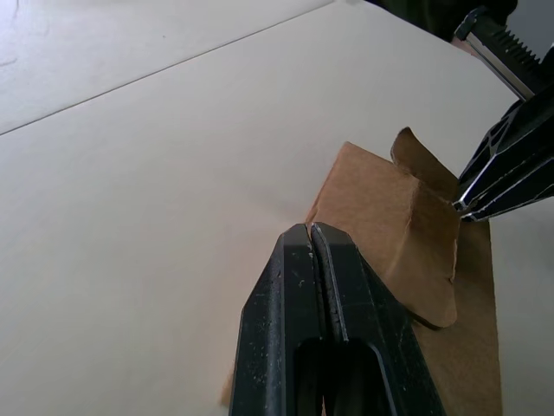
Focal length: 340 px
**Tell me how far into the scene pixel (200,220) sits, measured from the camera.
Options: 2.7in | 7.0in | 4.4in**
7.0in

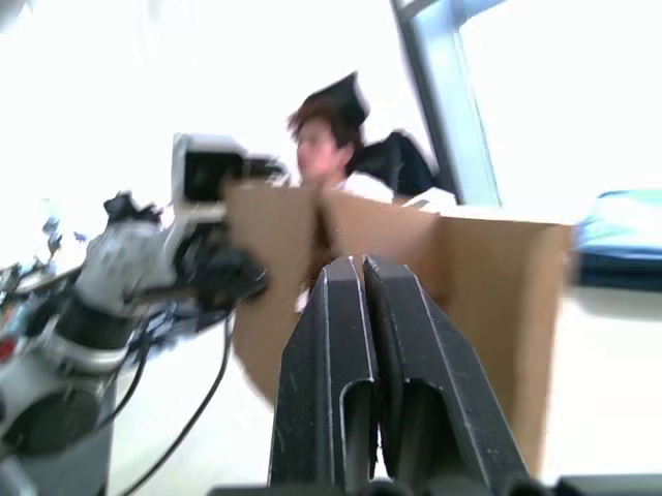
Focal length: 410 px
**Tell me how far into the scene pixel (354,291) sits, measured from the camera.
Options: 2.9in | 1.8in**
2.9in

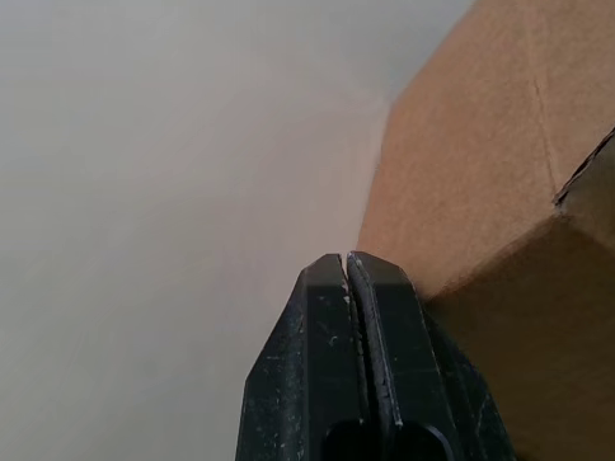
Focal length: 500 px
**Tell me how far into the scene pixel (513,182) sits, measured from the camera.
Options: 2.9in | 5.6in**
2.9in

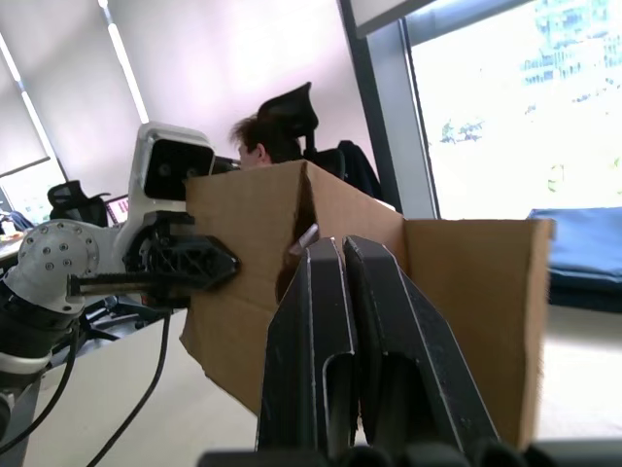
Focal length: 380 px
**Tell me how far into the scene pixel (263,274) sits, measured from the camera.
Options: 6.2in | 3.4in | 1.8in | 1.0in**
6.2in

